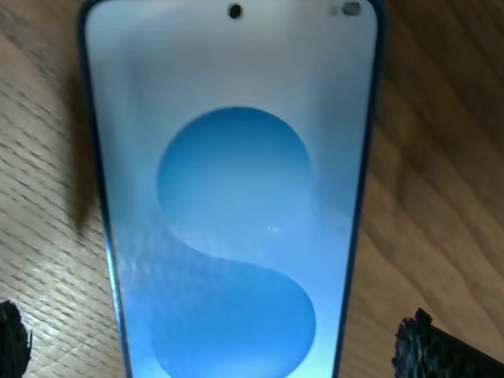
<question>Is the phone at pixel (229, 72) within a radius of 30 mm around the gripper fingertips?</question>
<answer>No</answer>
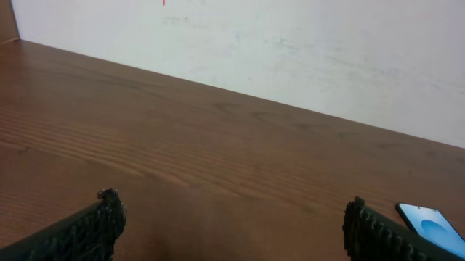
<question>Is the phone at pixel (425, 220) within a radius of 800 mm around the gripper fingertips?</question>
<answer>Yes</answer>
